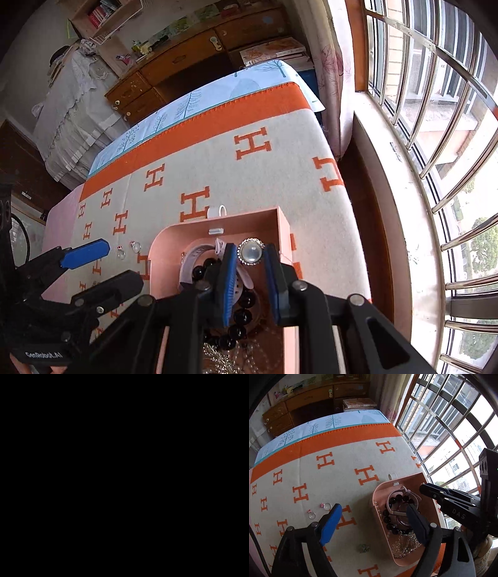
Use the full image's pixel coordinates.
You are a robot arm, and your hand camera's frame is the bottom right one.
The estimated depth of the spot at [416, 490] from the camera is 22.6 centimetres.
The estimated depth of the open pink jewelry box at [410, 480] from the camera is 22.6 centimetres.
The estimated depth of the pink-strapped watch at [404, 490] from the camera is 19.1 centimetres.
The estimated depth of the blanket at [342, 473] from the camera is 22.0 centimetres.
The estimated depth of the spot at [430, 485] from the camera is 16.6 centimetres.
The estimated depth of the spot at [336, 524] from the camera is 9.2 centimetres.
